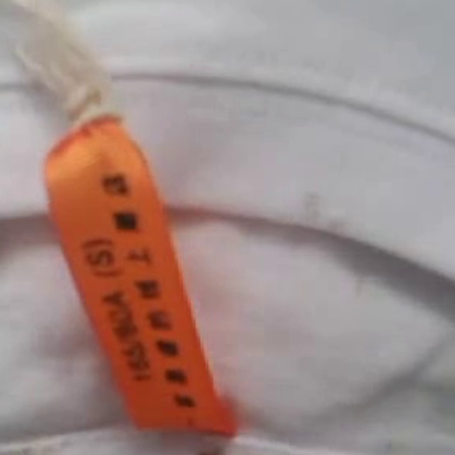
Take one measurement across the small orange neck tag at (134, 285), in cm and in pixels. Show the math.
Physical size ≈ 1.3 cm
Endpoints: (85, 303), (178, 271)
Size in pixels = √((178 − 85)² + (303 − 271)²) = 98 px
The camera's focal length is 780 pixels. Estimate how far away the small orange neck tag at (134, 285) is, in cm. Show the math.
Depth = focal length × physical size ÷ size in pixels = 780 × 1.3 ÷ 98 = 10.3 cm
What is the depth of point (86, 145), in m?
0.094
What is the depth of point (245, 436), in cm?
11.8
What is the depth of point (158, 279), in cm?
10.0
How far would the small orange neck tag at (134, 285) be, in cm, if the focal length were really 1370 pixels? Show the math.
Depth = focal length × physical size ÷ size in pixels = 1370 × 1.3 ÷ 98 = 18.2 cm
